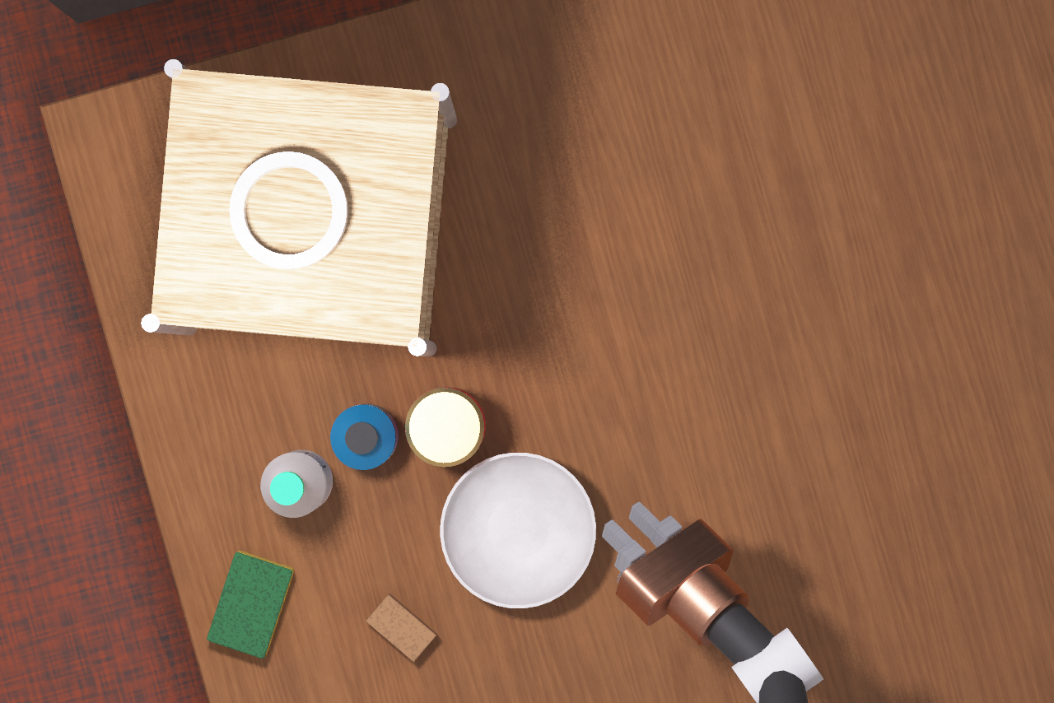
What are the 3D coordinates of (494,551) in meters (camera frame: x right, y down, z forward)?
(-0.031, 0.192, 3.670)

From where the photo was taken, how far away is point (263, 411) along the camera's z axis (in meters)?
3.675

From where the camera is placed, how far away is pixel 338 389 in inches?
144.68

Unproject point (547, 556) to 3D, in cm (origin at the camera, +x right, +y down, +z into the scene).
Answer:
(2.0, 19.6, 366.9)

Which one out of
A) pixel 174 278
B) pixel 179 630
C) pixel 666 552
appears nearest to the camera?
pixel 174 278

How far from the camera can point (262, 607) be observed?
3.638 meters

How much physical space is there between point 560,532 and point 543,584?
0.054 metres

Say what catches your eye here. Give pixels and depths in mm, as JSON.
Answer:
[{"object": "can", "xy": [445, 426], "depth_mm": 3565}, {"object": "box", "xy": [401, 627], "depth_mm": 3647}]

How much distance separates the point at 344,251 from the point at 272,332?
9.3cm

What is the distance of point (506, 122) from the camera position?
12.059ft

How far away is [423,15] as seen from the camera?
367.6 centimetres

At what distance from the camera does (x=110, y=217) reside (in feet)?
12.058

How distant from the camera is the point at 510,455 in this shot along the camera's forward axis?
3623 mm

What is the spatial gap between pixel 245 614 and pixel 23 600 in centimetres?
86.2

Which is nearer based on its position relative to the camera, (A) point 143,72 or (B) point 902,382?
(B) point 902,382

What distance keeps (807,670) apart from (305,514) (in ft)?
1.594

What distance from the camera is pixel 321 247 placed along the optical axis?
327.1cm

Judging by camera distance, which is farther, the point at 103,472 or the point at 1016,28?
the point at 103,472
